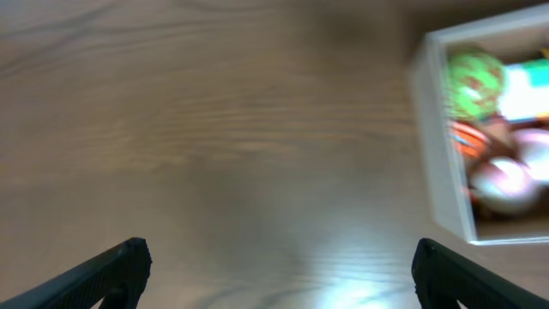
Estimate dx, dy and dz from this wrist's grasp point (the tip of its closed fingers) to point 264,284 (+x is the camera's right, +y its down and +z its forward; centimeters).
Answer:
(-1.5, 14.6, 29.0)

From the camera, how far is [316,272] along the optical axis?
1.210ft

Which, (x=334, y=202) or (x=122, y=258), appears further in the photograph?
(x=334, y=202)

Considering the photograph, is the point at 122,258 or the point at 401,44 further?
the point at 401,44

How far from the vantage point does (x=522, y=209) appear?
28.4 centimetres

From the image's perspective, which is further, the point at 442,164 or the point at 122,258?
the point at 442,164

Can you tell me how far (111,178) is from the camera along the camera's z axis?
45.5 centimetres

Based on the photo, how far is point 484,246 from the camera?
32.4 cm

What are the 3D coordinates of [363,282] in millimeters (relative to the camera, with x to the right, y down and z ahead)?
(111, 163, 354)

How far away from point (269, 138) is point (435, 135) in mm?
203

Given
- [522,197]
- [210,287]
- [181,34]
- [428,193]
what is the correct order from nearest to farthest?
[522,197], [428,193], [210,287], [181,34]

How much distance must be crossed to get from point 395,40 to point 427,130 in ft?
0.409

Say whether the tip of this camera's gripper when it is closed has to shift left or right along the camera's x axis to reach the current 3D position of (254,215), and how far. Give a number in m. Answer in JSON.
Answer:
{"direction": "left", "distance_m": 0.030}

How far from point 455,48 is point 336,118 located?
0.492 feet

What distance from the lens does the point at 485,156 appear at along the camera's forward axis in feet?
0.974

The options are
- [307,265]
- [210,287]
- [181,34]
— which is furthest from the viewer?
[181,34]

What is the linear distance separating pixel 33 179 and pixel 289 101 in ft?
1.588

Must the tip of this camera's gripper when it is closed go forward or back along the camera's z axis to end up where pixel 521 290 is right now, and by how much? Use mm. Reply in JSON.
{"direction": "back", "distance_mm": 34}

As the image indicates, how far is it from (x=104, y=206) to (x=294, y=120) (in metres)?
0.344

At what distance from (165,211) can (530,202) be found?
0.457 metres

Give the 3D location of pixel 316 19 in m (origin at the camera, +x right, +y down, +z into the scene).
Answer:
(0.055, -0.187, 0.382)

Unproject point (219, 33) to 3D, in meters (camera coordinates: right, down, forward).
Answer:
(-0.086, -0.183, 0.417)

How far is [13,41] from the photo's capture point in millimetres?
521

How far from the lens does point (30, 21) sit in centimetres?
51.2

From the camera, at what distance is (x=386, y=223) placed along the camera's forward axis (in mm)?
351

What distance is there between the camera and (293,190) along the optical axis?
15.01 inches

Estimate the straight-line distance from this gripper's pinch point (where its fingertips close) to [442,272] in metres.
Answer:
0.051
